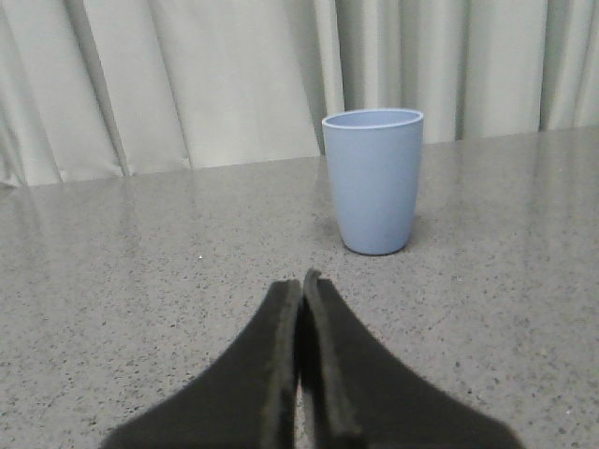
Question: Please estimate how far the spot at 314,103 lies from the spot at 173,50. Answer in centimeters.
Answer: That's roughly 21.0 centimeters.

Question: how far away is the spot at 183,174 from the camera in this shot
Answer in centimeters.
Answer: 65.8 centimeters or so.

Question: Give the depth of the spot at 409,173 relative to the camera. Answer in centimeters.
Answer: I'd say 34.3 centimeters.

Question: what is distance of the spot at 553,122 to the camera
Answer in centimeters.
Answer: Approximately 74.6 centimeters.

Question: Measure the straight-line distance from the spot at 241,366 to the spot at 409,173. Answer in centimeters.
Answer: Straight line: 28.5 centimeters.

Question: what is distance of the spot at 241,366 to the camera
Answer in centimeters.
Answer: I'd estimate 7.7 centimeters.

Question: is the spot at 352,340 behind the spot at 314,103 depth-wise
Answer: no

